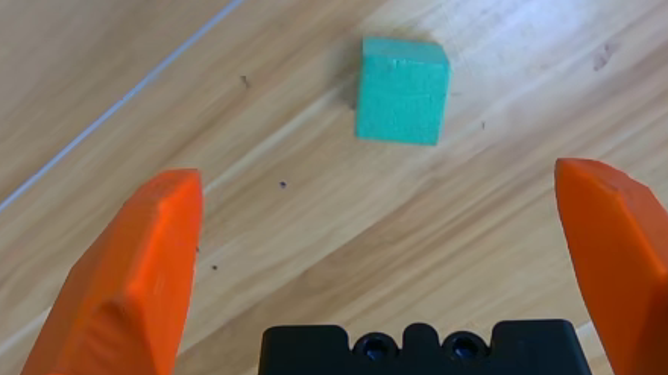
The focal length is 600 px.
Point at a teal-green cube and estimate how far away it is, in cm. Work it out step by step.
Position in the image: (403, 88)
Endpoints: (360, 87), (446, 95)
Span in the image = √((446 - 360)² + (95 - 87)²) = 86 px
Actual span ≈ 4.0 cm
Depth = focal length × actual span / span in the image = 600 × 4.0 / 86 = 27.9 cm
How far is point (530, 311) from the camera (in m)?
0.371
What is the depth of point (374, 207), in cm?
34.5
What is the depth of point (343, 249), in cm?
35.7
